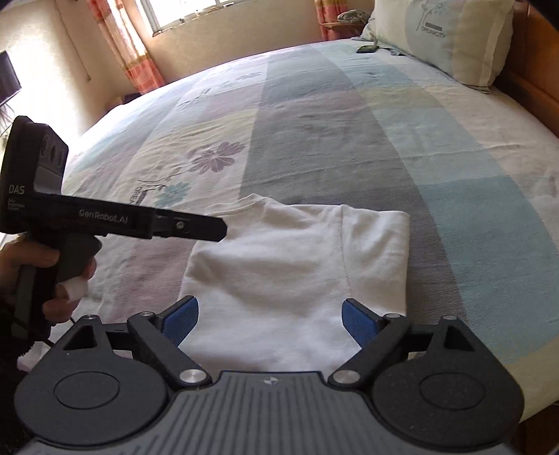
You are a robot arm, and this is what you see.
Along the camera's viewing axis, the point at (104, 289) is 316 mm out.
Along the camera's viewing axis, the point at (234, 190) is 374 mm out.
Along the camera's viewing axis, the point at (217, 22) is 1705 mm out.
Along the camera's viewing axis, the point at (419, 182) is 289 mm out.
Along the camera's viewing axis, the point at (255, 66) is 960 mm out.
